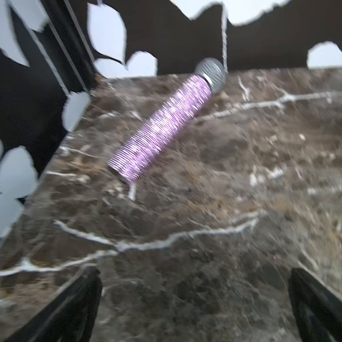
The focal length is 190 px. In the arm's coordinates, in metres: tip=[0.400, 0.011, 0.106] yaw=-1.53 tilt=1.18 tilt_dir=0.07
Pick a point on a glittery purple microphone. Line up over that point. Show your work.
Glittery purple microphone: at (162, 131)
Spot straight below the gripper: (201, 305)
Gap right in the image ≈ -0.042 m
Gap up in the image ≈ 0.171 m
Image right, in the arm's axes = (cos(yaw), sin(yaw)) = (cos(-1.53), sin(-1.53)) = (0.041, -0.999)
Image up, in the arm's axes = (-sin(yaw), cos(yaw)) = (0.999, 0.041)
Move = gap right * image right + gap up * image up = -0.042 * (0.041, -0.999) + 0.171 * (0.999, 0.041) = (0.169, 0.049) m
Goal = tip + move = (0.400, 0.011) + (0.169, 0.049) = (0.569, 0.060) m
Distance to move = sqrt(0.169^2 + 0.049^2) = 0.176 m
Lined up to begin with (within 0.02 m)? 0.176 >= 0.02, so no
